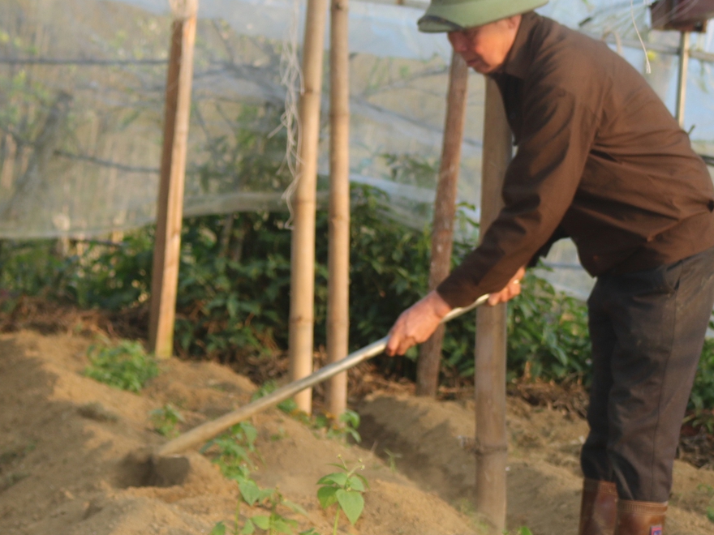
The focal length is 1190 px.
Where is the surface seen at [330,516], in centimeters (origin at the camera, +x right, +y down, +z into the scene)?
(-8, 78, 371)

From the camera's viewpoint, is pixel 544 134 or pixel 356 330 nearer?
pixel 544 134

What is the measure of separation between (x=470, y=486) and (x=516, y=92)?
84.8 inches

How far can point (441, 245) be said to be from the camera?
584 cm

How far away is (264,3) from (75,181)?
1.42 m

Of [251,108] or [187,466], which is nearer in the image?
[187,466]

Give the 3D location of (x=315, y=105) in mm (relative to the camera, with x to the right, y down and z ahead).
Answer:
(-175, -710, 5368)

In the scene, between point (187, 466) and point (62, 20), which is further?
point (62, 20)

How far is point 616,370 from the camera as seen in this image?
10.9 ft

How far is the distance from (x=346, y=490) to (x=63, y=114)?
4.54 m

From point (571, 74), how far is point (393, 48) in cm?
370

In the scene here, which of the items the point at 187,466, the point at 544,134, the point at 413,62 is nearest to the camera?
the point at 544,134

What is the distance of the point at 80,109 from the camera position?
683 centimetres

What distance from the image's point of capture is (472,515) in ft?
13.4

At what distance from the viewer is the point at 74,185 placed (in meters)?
6.82

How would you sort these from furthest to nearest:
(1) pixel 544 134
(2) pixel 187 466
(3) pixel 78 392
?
1. (3) pixel 78 392
2. (2) pixel 187 466
3. (1) pixel 544 134

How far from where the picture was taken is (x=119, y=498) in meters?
3.63

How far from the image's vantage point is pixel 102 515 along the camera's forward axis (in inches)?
137

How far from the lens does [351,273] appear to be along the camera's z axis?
7035 mm

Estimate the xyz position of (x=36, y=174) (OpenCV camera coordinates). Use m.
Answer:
(-1.71, -0.49, 6.75)

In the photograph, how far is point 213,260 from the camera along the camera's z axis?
7347 millimetres

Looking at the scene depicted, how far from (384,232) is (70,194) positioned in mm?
1748

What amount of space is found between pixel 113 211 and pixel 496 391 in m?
3.66
